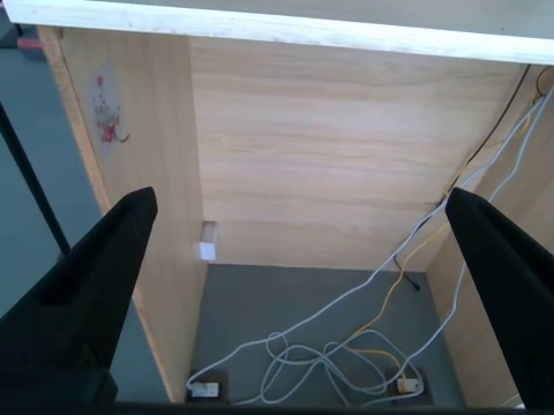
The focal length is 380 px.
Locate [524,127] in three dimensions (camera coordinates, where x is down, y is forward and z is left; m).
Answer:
(-0.177, 0.868, -0.550)

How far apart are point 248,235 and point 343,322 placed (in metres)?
0.39

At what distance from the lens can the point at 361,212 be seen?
3.637 ft

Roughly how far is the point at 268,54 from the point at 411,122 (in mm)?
364

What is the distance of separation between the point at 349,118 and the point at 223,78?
0.29 meters

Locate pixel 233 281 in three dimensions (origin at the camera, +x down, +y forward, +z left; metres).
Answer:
(0.237, 1.226, 0.132)

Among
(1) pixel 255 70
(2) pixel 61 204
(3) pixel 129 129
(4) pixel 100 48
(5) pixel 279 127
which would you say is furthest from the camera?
(2) pixel 61 204

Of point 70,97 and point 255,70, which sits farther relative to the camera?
point 255,70

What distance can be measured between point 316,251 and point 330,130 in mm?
445

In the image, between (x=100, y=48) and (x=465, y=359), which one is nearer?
(x=100, y=48)

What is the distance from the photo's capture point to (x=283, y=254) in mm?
1234

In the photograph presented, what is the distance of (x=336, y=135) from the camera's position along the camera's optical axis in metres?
0.93

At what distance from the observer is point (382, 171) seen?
1.00m

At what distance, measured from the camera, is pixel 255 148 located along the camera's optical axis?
94.9 cm

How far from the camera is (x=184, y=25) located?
261 mm

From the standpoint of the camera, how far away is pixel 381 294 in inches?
48.50

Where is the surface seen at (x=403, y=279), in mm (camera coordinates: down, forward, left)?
(239, 1274, -417)

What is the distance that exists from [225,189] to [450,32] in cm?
82.1

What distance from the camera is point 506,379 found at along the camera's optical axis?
2.966 feet

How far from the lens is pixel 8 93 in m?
1.80

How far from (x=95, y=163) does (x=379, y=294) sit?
1042 millimetres

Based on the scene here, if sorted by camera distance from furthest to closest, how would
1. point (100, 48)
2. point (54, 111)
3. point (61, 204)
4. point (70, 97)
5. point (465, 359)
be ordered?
point (54, 111) > point (61, 204) > point (465, 359) > point (100, 48) > point (70, 97)
